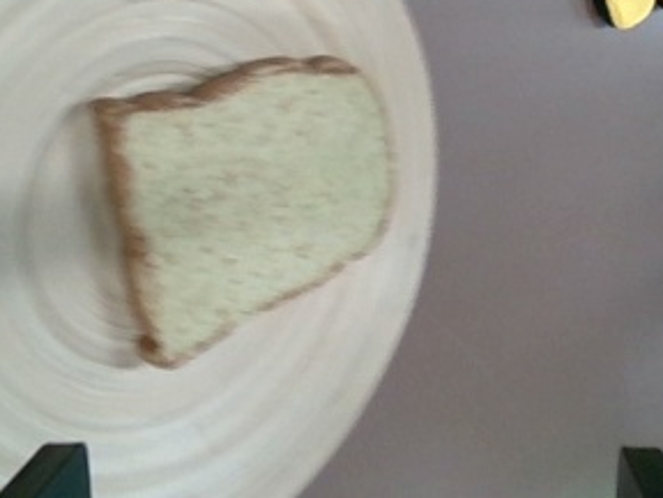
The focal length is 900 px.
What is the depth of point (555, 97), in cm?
67.4
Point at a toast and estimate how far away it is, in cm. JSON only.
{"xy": [245, 206], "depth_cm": 40.5}
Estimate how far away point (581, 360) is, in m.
0.78
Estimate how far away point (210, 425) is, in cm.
42.3
